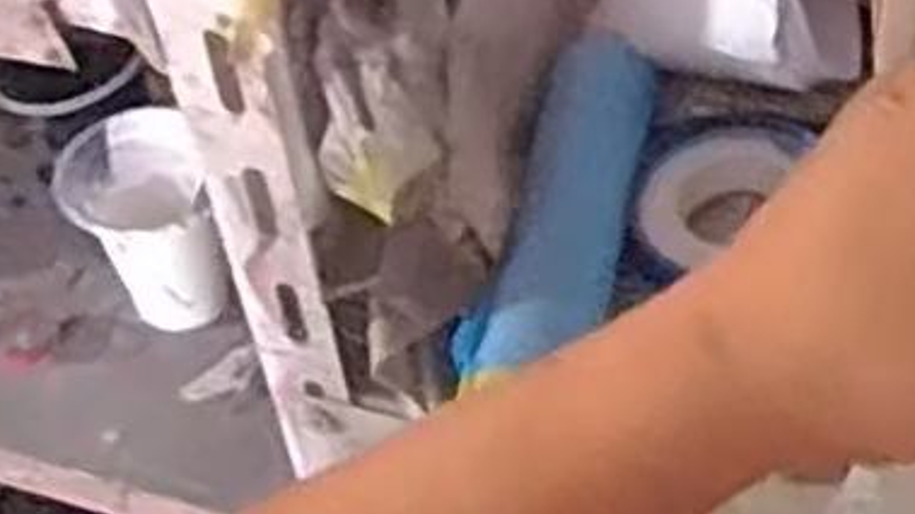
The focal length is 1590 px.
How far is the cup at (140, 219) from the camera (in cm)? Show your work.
Edges: (109, 115), (177, 332)
Real size ~ 11.8 cm
Size in pixels = sqrt((177 - 109)**2 + (332 - 115)**2) = 227 px
Depth = focal length * real size / size in pixels = 1590 * 11.8 / 227 = 82.7 cm
